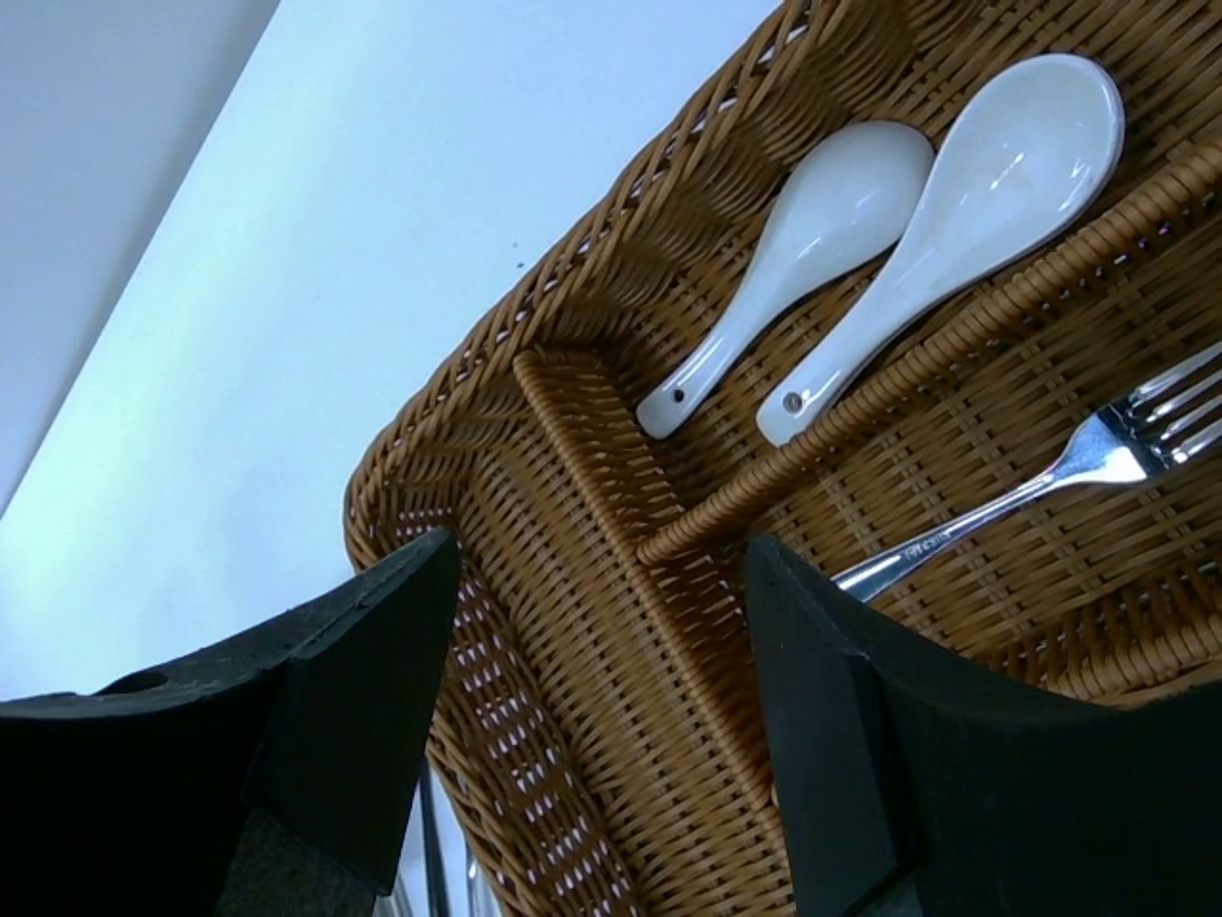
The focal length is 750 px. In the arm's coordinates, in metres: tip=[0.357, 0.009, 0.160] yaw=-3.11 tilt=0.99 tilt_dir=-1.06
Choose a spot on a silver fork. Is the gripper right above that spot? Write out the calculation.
Silver fork: at (1138, 438)
Going straight down, the gripper lands at: (841, 498)
Gap right in the picture ≈ 0.087 m
Gap up in the picture ≈ 0.021 m
Picture right, in the arm's axes = (cos(yaw), sin(yaw)) = (cos(-3.11), sin(-3.11)) = (-1.000, -0.032)
Picture up, in the arm's axes = (-sin(yaw), cos(yaw)) = (0.032, -1.000)
Move = gap right · picture right + gap up · picture up = 0.087 · (-1.000, -0.032) + 0.021 · (0.032, -1.000) = (-0.086, -0.024) m
Target = tip + move = (0.357, 0.009) + (-0.086, -0.024) = (0.271, -0.015) m
Length of the move = √((-0.086)² + (-0.024)²) = 0.089 m
Lined up (within 0.02 m)? 0.089 ≥ 0.02, so no
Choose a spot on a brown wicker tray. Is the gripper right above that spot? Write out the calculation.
Brown wicker tray: at (596, 746)
Going straight down, the gripper lands at: (841, 498)
Gap right in the picture ≈ -0.105 m
Gap up in the picture ≈ -0.112 m
Picture right, in the arm's axes = (cos(yaw), sin(yaw)) = (cos(-3.11), sin(-3.11)) = (-1.000, -0.032)
Picture up, in the arm's axes = (-sin(yaw), cos(yaw)) = (0.032, -1.000)
Move = gap right · picture right + gap up · picture up = -0.105 · (-1.000, -0.032) + (-0.112) · (0.032, -1.000) = (0.101, 0.115) m
Target = tip + move = (0.357, 0.009) + (0.101, 0.115) = (0.458, 0.124) m
Length of the move = √(0.101² + 0.115²) = 0.153 m
Lined up (within 0.02 m)? 0.153 ≥ 0.02, so no
